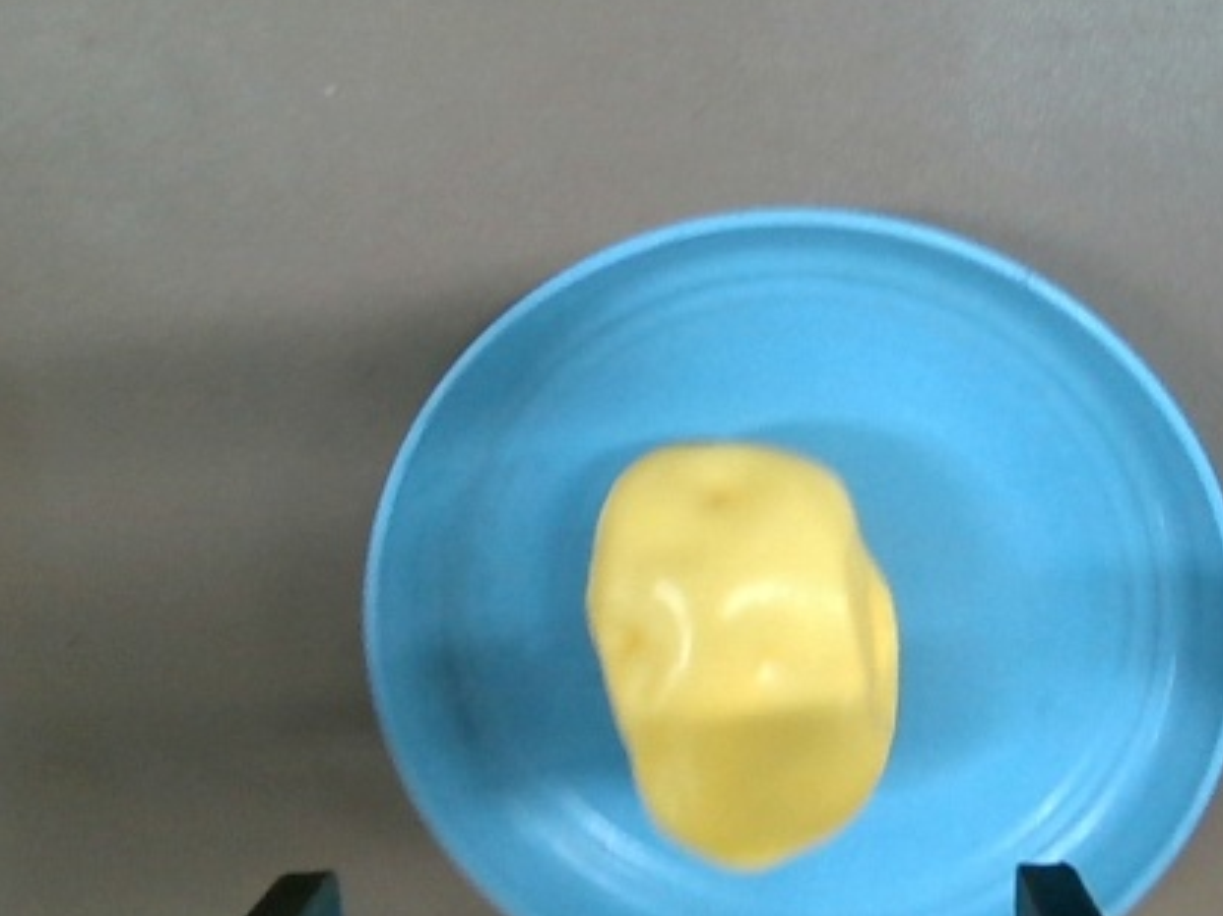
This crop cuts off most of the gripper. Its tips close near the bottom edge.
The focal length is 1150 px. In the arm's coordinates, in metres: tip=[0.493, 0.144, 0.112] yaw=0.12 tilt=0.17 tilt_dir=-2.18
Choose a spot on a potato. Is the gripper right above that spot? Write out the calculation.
Potato: pixel (742, 648)
Going straight down, the gripper lands at: (743, 683)
Gap right in the image ≈ 0.000 m
Gap up in the image ≈ 0.007 m
Image right, in the arm's axes = (cos(yaw), sin(yaw)) = (cos(0.12), sin(0.12)) = (0.993, 0.120)
Image up, in the arm's axes = (-sin(yaw), cos(yaw)) = (-0.120, 0.993)
Move = gap right × image right + gap up × image up = 0.000 × (0.993, 0.120) + 0.007 × (-0.120, 0.993) = (-0.001, 0.007) m
Target = tip + move = (0.493, 0.144) + (-0.001, 0.007) = (0.492, 0.151) m
Length of the move = √((-0.001)² + 0.007²) = 0.007 m
Lined up (within 0.02 m)? 0.007 < 0.02, so yes
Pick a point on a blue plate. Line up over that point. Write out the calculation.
Blue plate: pixel (1076, 539)
Going straight down, the gripper lands at: (743, 683)
Gap right in the image ≈ 0.073 m
Gap up in the image ≈ 0.019 m
Image right, in the arm's axes = (cos(yaw), sin(yaw)) = (cos(0.12), sin(0.12)) = (0.993, 0.120)
Image up, in the arm's axes = (-sin(yaw), cos(yaw)) = (-0.120, 0.993)
Move = gap right × image right + gap up × image up = 0.073 × (0.993, 0.120) + 0.019 × (-0.120, 0.993) = (0.070, 0.028) m
Target = tip + move = (0.493, 0.144) + (0.070, 0.028) = (0.563, 0.172) m
Length of the move = √(0.070² + 0.028²) = 0.075 m
Lined up already (within 0.02 m)? 0.075 ≥ 0.02, so no
